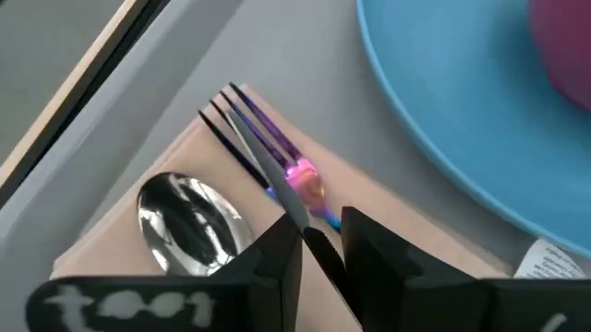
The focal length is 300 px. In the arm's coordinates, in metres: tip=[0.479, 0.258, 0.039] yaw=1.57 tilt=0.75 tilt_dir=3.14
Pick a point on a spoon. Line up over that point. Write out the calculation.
Spoon: pixel (196, 231)
Where the gripper would land: (320, 233)
Gap right in the image ≈ -0.053 m
Gap up in the image ≈ -0.001 m
Image right, in the arm's axes = (cos(yaw), sin(yaw)) = (cos(1.57), sin(1.57)) = (0.001, 1.000)
Image up, in the arm's axes = (-sin(yaw), cos(yaw)) = (-1.000, 0.001)
Move = gap right × image right + gap up × image up = -0.053 × (0.001, 1.000) + (-0.001) × (-1.000, 0.001) = (0.001, -0.053) m
Goal = tip + move = (0.479, 0.258) + (0.001, -0.053) = (0.480, 0.205) m
Length of the move = √(0.001² + (-0.053)²) = 0.053 m
Lined up before the move (within 0.02 m)? 0.053 ≥ 0.02, so no
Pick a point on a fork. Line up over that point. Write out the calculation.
Fork: pixel (302, 176)
Where the gripper would land: (320, 233)
Gap right in the image ≈ -0.008 m
Gap up in the image ≈ 0.026 m
Image right, in the arm's axes = (cos(yaw), sin(yaw)) = (cos(1.57), sin(1.57)) = (0.001, 1.000)
Image up, in the arm's axes = (-sin(yaw), cos(yaw)) = (-1.000, 0.001)
Move = gap right × image right + gap up × image up = -0.008 × (0.001, 1.000) + 0.026 × (-1.000, 0.001) = (-0.026, -0.008) m
Goal = tip + move = (0.479, 0.258) + (-0.026, -0.008) = (0.453, 0.250) m
Length of the move = √((-0.026)² + (-0.008)²) = 0.027 m
Lined up before the move (within 0.02 m)? 0.027 ≥ 0.02, so no
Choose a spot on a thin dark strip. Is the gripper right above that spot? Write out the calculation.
Thin dark strip: pixel (223, 138)
Where the gripper would land: (320, 233)
Gap right in the image ≈ -0.047 m
Gap up in the image ≈ 0.046 m
Image right, in the arm's axes = (cos(yaw), sin(yaw)) = (cos(1.57), sin(1.57)) = (0.001, 1.000)
Image up, in the arm's axes = (-sin(yaw), cos(yaw)) = (-1.000, 0.001)
Move = gap right × image right + gap up × image up = -0.047 × (0.001, 1.000) + 0.046 × (-1.000, 0.001) = (-0.046, -0.047) m
Goal = tip + move = (0.479, 0.258) + (-0.046, -0.047) = (0.433, 0.211) m
Length of the move = √((-0.046)² + (-0.047)²) = 0.066 m
Lined up (within 0.02 m)? 0.066 ≥ 0.02, so no
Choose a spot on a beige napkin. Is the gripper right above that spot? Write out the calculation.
Beige napkin: pixel (109, 253)
Where the gripper would land: (320, 233)
Gap right in the image ≈ -0.094 m
Gap up in the image ≈ -0.009 m
Image right, in the arm's axes = (cos(yaw), sin(yaw)) = (cos(1.57), sin(1.57)) = (0.001, 1.000)
Image up, in the arm's axes = (-sin(yaw), cos(yaw)) = (-1.000, 0.001)
Move = gap right × image right + gap up × image up = -0.094 × (0.001, 1.000) + (-0.009) × (-1.000, 0.001) = (0.009, -0.094) m
Goal = tip + move = (0.479, 0.258) + (0.009, -0.094) = (0.488, 0.164) m
Length of the move = √(0.009² + (-0.094)²) = 0.094 m
Lined up (within 0.02 m)? 0.094 ≥ 0.02, so no
